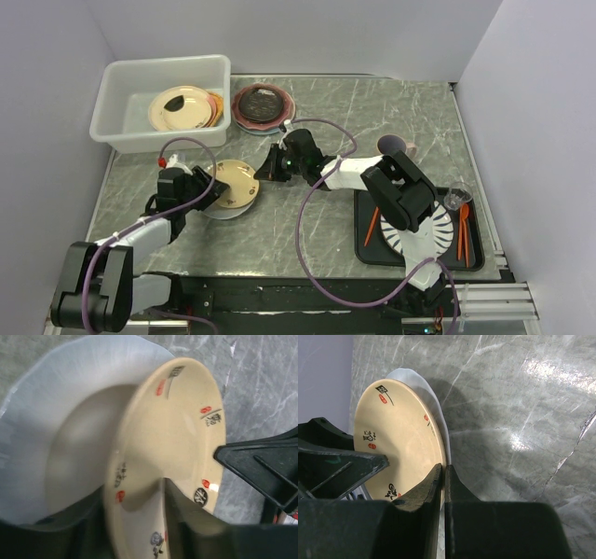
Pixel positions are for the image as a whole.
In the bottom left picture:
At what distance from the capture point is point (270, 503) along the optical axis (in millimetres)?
428

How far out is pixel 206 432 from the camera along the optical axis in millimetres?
193

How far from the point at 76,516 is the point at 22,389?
0.089 m

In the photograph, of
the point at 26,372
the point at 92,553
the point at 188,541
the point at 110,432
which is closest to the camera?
the point at 188,541

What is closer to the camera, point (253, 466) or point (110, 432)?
point (110, 432)

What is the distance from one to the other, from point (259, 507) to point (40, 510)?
0.405 meters

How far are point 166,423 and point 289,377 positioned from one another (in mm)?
424

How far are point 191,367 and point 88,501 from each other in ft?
0.347

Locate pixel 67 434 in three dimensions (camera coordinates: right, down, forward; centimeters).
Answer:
(-5.3, -0.8, 14.4)

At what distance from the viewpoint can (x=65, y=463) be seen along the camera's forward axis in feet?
0.471

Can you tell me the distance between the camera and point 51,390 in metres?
0.132

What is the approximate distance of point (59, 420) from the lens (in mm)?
138

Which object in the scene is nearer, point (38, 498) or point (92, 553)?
point (92, 553)

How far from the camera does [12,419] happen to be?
12.4 centimetres

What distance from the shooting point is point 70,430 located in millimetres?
145

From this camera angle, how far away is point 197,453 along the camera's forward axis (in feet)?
0.635

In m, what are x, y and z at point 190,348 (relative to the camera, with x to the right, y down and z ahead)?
(0.044, -0.104, 0.234)
